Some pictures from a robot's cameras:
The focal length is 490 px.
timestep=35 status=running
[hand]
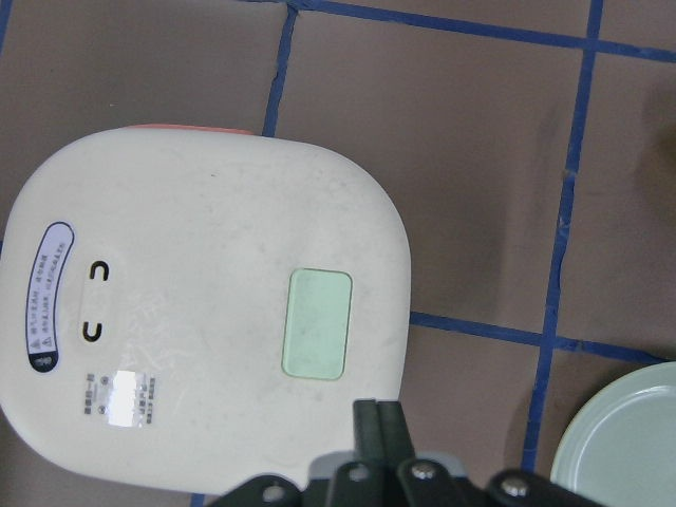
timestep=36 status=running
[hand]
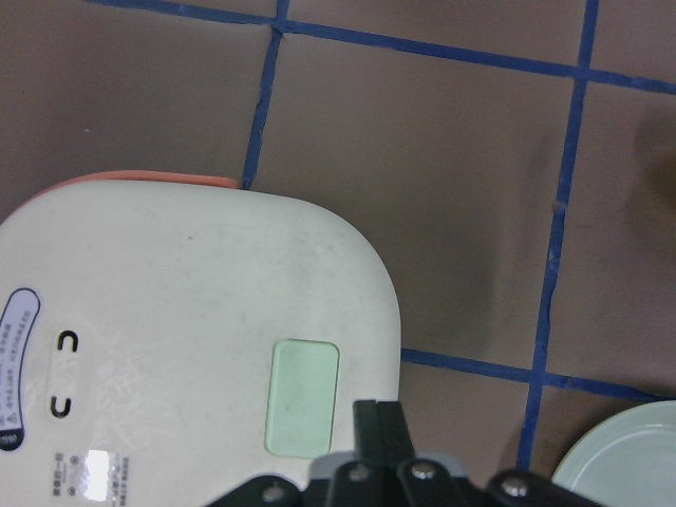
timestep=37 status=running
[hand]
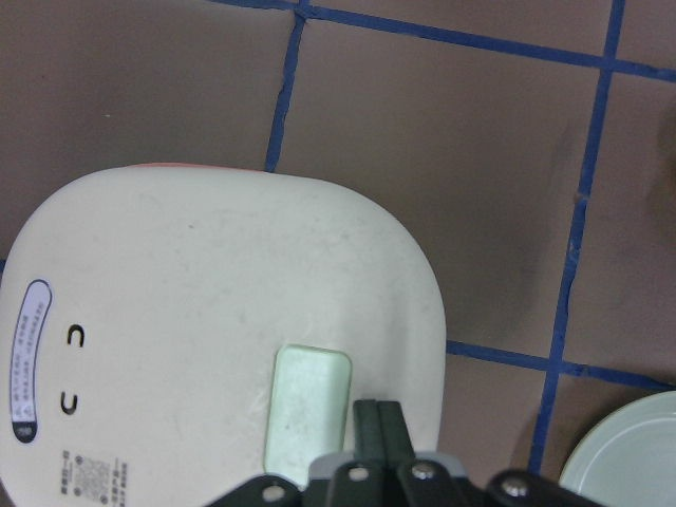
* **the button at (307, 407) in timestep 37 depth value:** 19.3 centimetres
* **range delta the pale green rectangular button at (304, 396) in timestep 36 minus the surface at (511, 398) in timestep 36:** -18.3 centimetres
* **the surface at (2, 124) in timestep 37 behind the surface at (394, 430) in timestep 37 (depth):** 25.1 centimetres
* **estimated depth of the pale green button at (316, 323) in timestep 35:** 20.3 centimetres
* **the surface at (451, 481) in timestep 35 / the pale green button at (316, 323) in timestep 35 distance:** 10.1 centimetres
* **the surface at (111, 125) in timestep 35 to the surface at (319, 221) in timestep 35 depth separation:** 20.0 centimetres
